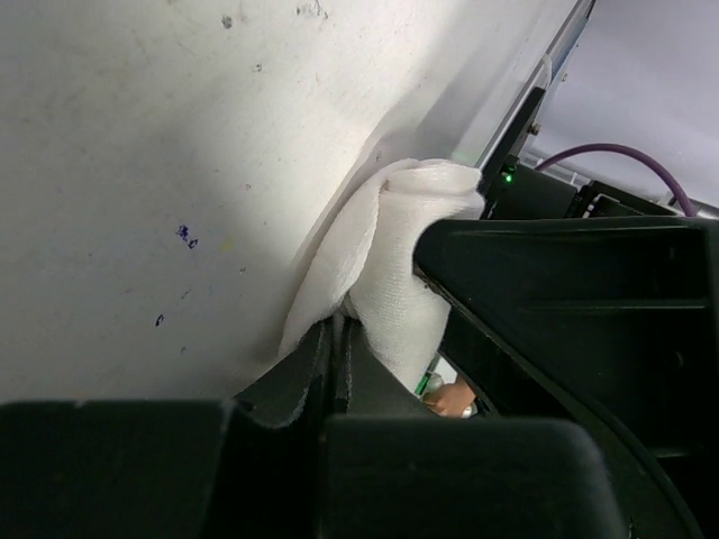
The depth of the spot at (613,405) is 118mm.
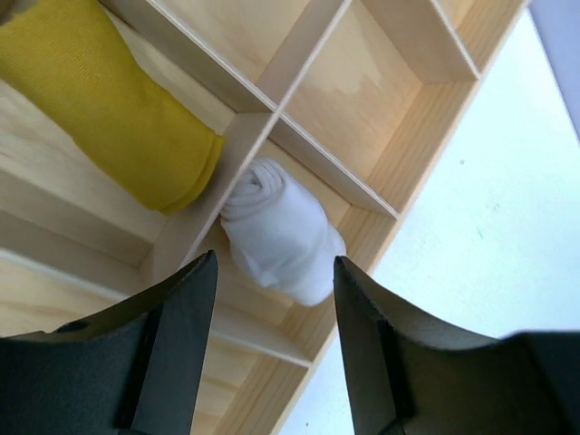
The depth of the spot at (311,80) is 223mm.
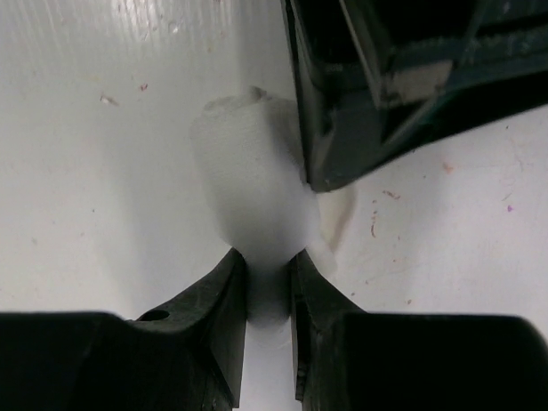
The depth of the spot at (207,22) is 128mm.
